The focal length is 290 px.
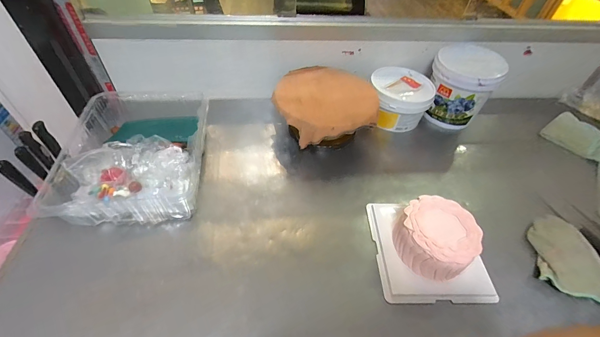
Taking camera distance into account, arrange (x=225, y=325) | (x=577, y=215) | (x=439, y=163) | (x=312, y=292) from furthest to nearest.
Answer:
1. (x=439, y=163)
2. (x=577, y=215)
3. (x=312, y=292)
4. (x=225, y=325)

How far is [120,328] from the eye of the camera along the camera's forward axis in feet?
1.714

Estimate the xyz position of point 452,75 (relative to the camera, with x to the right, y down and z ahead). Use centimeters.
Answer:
(43.1, -26.2, 81.3)

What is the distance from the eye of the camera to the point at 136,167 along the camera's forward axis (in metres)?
0.656

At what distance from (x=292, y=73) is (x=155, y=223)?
553 mm

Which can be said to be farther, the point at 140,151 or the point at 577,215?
the point at 577,215

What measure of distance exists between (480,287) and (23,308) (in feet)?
2.921

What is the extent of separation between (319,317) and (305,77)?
638 mm

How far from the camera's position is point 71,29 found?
0.776 meters

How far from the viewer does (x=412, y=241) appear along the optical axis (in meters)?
0.567

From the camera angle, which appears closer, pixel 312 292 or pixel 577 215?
pixel 312 292

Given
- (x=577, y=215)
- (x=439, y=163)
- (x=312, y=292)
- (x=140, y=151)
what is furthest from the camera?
(x=439, y=163)

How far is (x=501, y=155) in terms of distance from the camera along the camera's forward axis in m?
0.885

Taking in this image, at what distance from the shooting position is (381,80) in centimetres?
87.4

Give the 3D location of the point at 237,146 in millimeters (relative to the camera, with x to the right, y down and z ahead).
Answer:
(-180, -64, 831)

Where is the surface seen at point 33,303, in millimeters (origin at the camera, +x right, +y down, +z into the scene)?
(-502, 255, 542)

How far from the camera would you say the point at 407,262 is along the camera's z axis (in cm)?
59.7

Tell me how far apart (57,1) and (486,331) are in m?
1.230

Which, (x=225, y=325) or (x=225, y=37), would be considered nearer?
(x=225, y=325)

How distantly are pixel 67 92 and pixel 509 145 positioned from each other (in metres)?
1.293

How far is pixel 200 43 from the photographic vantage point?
872mm

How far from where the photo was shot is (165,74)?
0.920 meters

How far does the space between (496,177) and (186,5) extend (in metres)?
2.389
